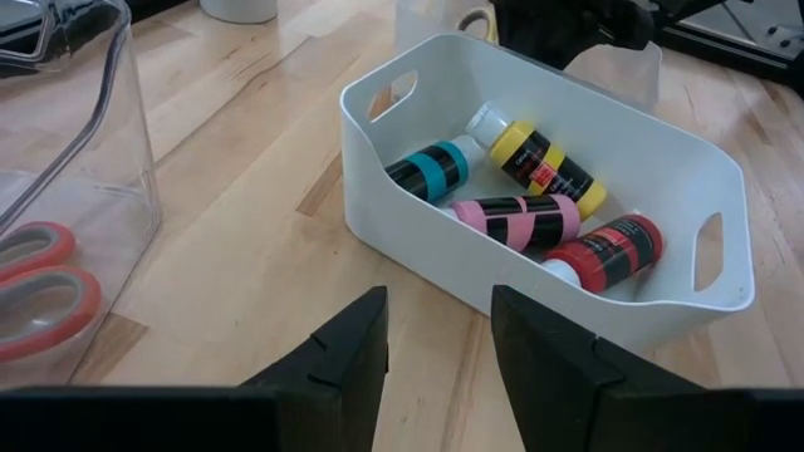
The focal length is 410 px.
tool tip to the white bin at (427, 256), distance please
Approximately 10.2cm

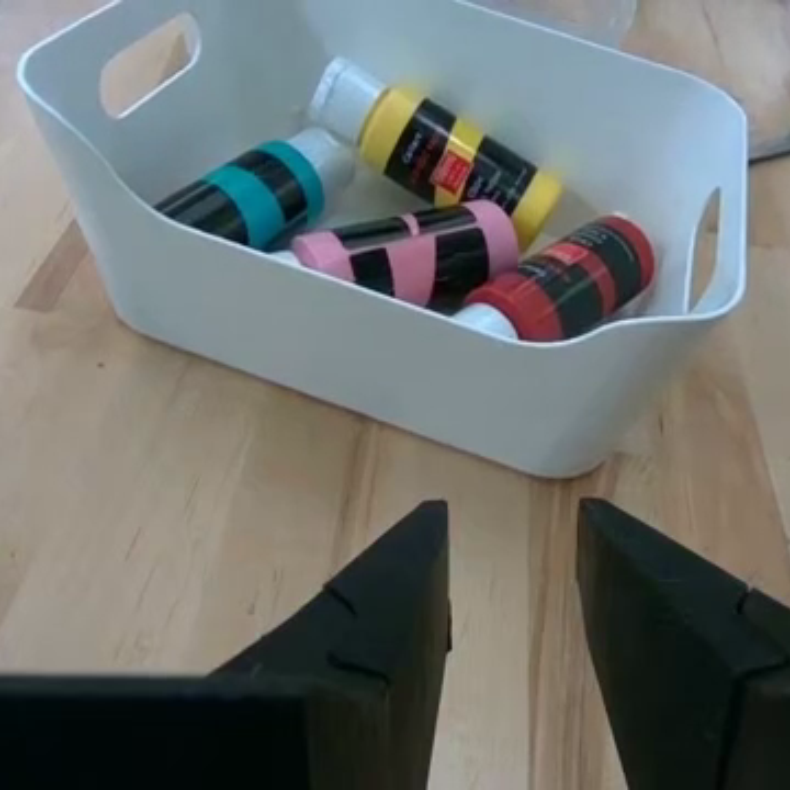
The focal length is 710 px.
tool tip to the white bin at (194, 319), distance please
Approximately 14.4cm

